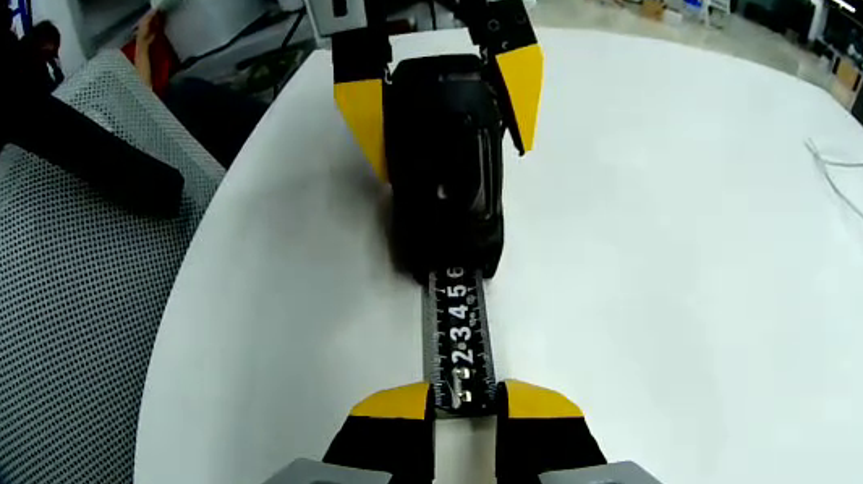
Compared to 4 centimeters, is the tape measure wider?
no
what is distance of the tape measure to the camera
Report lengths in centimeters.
around 11.9 centimeters
